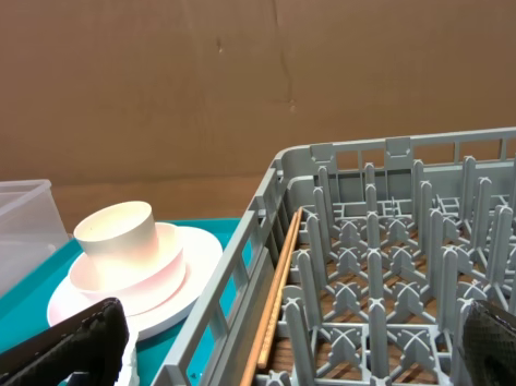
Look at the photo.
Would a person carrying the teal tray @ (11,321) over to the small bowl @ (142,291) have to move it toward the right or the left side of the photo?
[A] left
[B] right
[B] right
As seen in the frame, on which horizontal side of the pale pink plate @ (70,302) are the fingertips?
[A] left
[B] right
[B] right
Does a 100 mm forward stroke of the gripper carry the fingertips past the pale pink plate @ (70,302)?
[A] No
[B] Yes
[A] No
